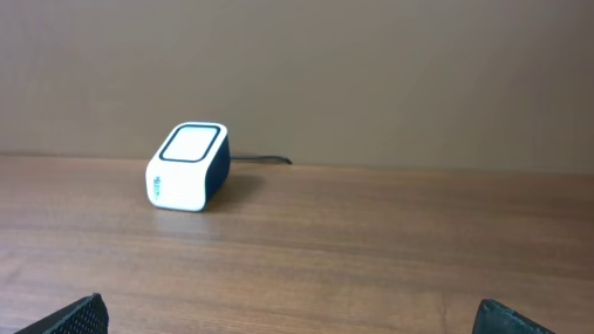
In this image, how far are the gripper's fingertips from the white barcode scanner seen at x=189, y=165 in inches? ~17 inches
